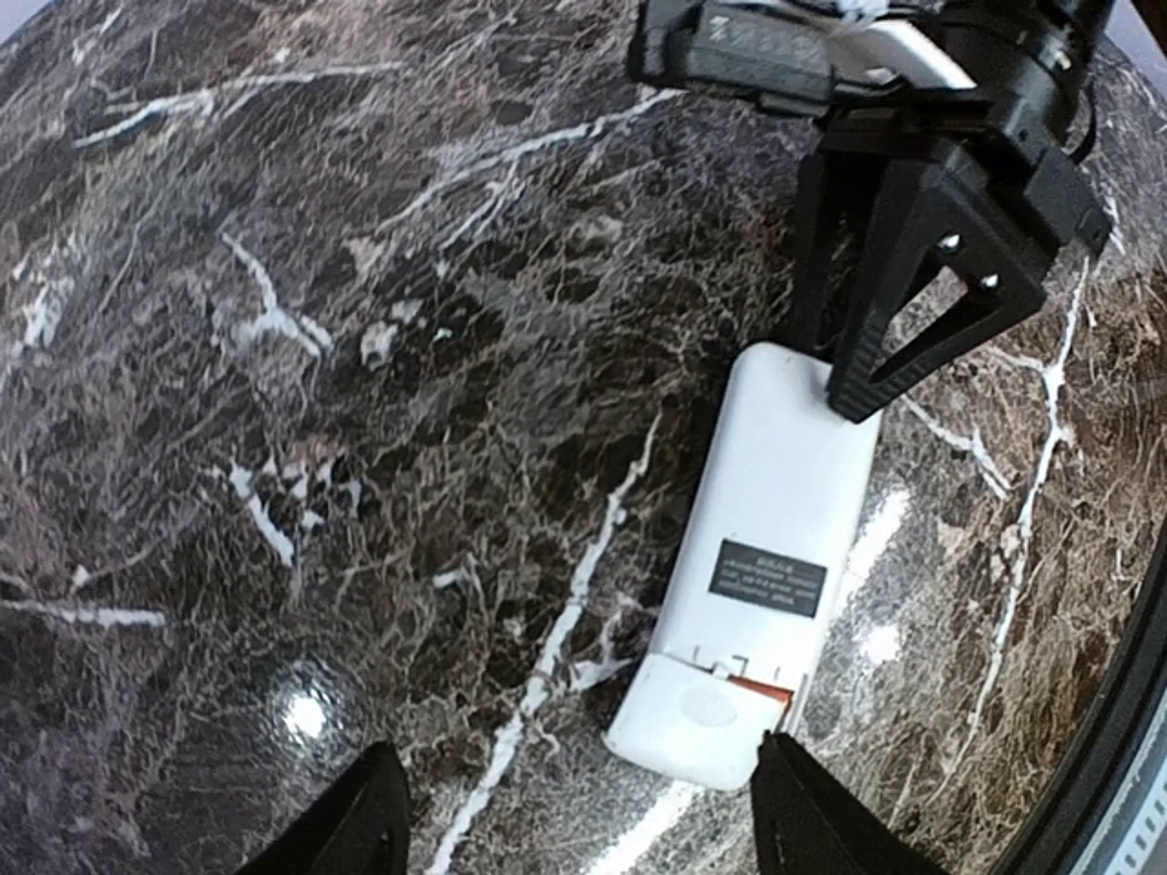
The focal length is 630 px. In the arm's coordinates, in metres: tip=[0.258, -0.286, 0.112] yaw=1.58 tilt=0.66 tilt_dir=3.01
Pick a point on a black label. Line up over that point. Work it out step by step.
Black label: at (752, 575)
Where the gripper would land: (546, 684)
Offset right in the image ≈ 0.062 m
Offset up in the image ≈ 0.032 m
Image right, in the arm's axes = (cos(yaw), sin(yaw)) = (cos(1.58), sin(1.58)) = (-0.009, 1.000)
Image up, in the arm's axes = (-sin(yaw), cos(yaw)) = (-1.000, -0.009)
Move = offset right × image right + offset up × image up = 0.062 × (-0.009, 1.000) + 0.032 × (-1.000, -0.009) = (-0.033, 0.062) m
Target = tip + move = (0.258, -0.286) + (-0.033, 0.062) = (0.225, -0.224) m
Length of the move = √((-0.033)² + 0.062²) = 0.070 m
Lined up to begin with (within 0.02 m)? 0.070 ≥ 0.02, so no
